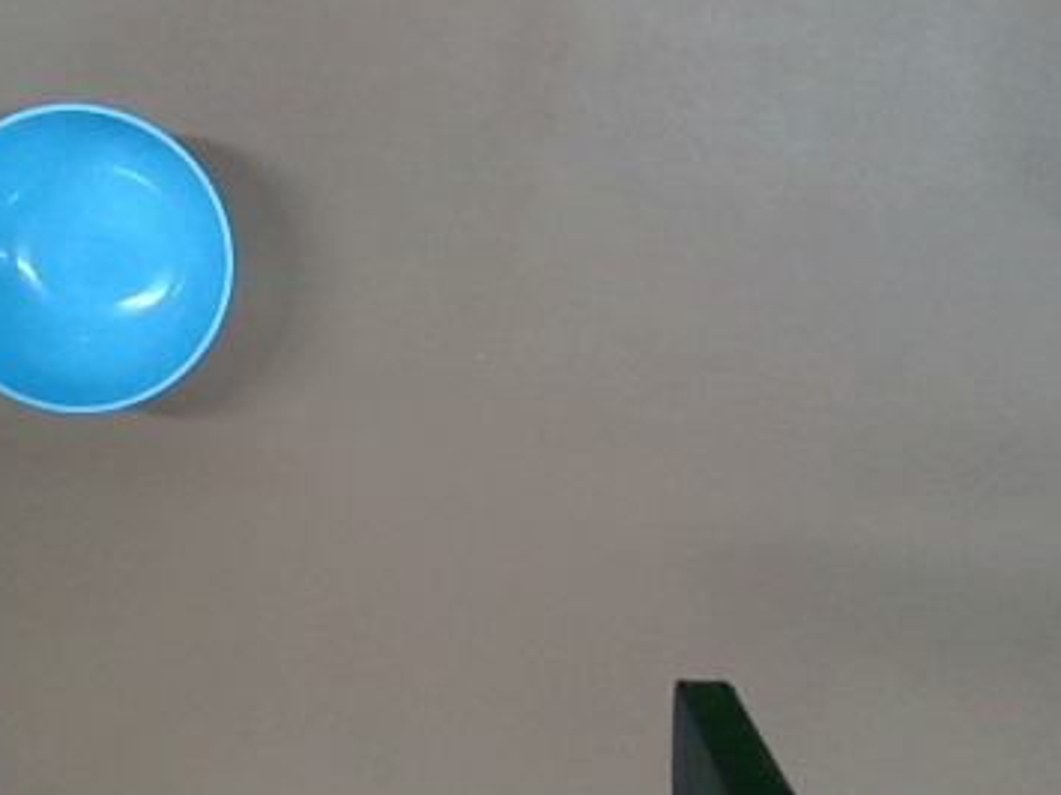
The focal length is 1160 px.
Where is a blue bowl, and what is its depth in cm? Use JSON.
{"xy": [79, 243], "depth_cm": 54.9}
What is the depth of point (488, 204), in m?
0.561
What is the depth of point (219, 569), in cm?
57.8
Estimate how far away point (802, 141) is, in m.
0.563
